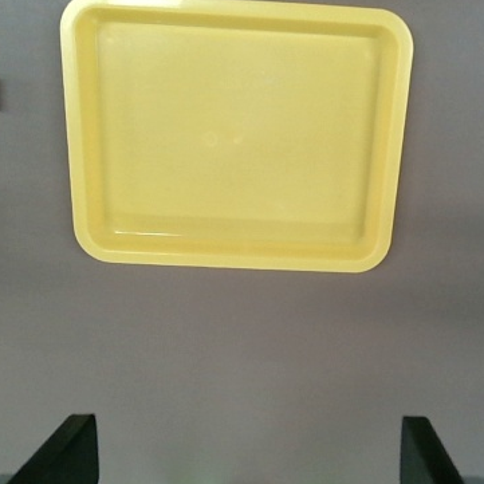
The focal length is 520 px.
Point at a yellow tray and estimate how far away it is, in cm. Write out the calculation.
Position in the image: (232, 6)
Opposite edges: (66, 125), (402, 144)
Size in pixels = √((402 − 66)² + (144 − 125)²) = 337 px
Actual size ≈ 33.2 cm
Depth = focal length × actual size / size in pixels = 520 × 33.2 / 337 = 51.2 cm
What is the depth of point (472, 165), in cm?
55.5
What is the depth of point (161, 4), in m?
0.473
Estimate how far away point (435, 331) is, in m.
0.614
